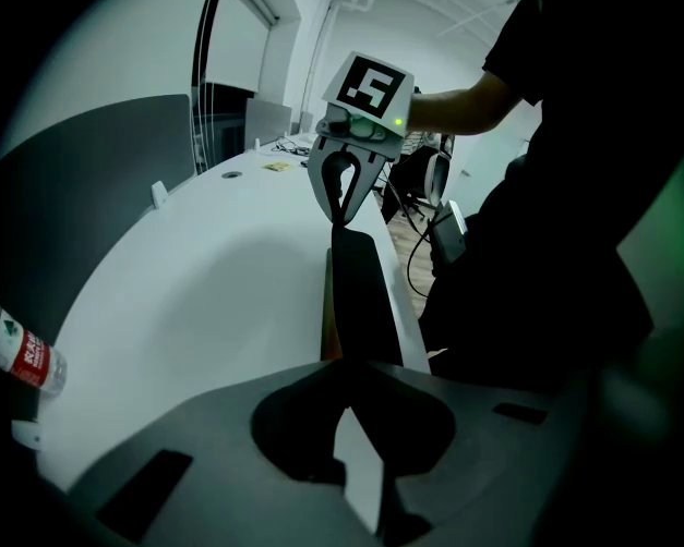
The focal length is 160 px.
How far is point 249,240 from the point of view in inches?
10.49

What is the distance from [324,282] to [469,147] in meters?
4.093

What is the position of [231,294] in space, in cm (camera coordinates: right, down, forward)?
(-14.7, 2.8, 19.6)

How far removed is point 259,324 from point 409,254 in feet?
6.122

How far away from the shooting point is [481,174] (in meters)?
2.516

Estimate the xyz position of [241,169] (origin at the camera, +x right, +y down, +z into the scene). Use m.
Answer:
(-0.348, -0.363, 0.468)

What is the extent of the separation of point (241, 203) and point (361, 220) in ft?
0.963

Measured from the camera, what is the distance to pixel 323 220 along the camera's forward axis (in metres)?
0.361

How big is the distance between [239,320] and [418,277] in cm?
169.6

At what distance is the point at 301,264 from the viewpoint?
26.2cm

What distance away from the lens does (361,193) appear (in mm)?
193

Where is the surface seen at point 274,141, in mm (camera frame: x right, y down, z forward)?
(-452, -886, 885)

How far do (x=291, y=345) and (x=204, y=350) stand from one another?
102mm

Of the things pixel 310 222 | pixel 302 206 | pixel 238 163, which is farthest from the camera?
pixel 238 163

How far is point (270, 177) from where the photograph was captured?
0.461 metres

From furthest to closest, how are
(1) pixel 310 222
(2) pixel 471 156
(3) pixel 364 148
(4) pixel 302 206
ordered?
(2) pixel 471 156
(4) pixel 302 206
(1) pixel 310 222
(3) pixel 364 148

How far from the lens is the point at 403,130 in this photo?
13.3 centimetres

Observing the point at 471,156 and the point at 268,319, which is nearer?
the point at 268,319

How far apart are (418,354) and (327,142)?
0.997ft

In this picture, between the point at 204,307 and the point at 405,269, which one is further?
the point at 405,269

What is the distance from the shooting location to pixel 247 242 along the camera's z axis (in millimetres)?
262

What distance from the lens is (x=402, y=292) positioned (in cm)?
27.7

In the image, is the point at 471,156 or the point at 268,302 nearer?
the point at 268,302
